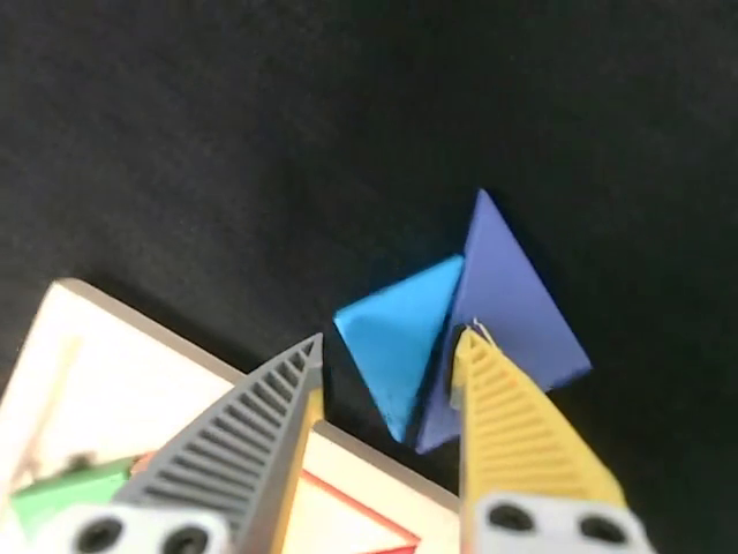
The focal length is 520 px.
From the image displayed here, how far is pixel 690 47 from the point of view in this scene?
0.12m

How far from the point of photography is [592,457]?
0.08m

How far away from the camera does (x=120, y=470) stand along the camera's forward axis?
13.6 centimetres

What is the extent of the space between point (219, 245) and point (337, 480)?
0.216 feet

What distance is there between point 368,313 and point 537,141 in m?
0.06

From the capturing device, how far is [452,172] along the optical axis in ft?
0.41

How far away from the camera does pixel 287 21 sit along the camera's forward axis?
12.4 centimetres

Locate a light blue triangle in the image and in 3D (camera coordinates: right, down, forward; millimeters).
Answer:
(398, 339), at (10, 16, 123)

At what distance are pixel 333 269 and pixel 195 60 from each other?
6.1cm

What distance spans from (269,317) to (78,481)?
67 mm

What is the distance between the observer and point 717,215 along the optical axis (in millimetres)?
119

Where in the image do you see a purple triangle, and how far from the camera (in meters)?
[513, 300], 0.120 meters

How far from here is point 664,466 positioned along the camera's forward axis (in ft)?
0.42

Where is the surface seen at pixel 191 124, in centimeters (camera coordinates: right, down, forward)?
(-4.1, -3.6, 13.0)

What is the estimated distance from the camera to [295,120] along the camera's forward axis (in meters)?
0.13

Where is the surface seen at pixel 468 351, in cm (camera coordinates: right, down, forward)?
(2.4, 1.7, 11.1)
